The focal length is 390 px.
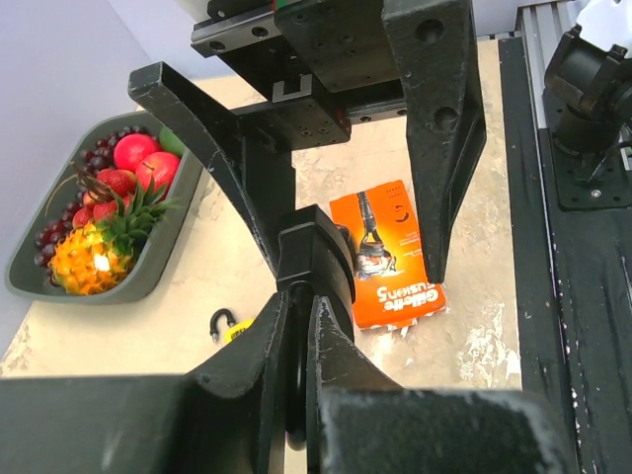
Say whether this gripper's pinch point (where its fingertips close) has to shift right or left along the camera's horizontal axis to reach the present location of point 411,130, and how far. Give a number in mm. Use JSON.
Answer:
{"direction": "right", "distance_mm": 40}

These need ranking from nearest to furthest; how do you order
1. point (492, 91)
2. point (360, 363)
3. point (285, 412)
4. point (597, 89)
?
point (360, 363), point (285, 412), point (597, 89), point (492, 91)

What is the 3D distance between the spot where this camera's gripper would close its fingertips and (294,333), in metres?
0.025

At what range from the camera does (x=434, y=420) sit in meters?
0.032

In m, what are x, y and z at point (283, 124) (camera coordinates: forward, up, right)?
(0.197, 0.059, -0.020)

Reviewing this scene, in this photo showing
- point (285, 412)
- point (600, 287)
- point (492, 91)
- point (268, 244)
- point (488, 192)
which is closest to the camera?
point (285, 412)

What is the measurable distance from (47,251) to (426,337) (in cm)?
53.7

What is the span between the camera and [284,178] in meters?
0.216

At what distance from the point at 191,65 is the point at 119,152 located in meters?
0.323

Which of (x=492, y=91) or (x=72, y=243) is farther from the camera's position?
(x=492, y=91)

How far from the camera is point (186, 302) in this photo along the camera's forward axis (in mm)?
525

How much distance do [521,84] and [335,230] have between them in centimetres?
51.6

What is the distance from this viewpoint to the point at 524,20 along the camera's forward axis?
611 mm

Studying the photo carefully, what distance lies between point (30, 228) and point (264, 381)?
2.261ft

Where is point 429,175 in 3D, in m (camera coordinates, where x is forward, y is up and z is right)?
(0.147, 0.025, 0.041)

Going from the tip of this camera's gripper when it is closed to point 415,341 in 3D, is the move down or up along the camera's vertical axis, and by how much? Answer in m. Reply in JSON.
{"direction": "down", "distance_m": 0.085}

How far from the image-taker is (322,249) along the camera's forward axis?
0.554 ft

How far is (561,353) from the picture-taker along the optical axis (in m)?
0.373

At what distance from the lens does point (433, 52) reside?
0.114 meters

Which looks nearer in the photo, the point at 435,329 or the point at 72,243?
the point at 435,329

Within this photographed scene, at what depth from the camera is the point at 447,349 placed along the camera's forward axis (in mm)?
403

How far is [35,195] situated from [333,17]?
682 mm

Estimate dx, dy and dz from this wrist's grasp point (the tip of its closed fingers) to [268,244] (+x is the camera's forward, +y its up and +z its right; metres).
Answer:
(0.047, 0.022, -0.019)

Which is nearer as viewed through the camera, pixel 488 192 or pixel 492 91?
pixel 488 192

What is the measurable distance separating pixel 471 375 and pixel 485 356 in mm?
24

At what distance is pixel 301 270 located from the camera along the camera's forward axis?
0.502 feet

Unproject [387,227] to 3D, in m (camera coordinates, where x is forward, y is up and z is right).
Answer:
(0.469, 0.015, 0.079)
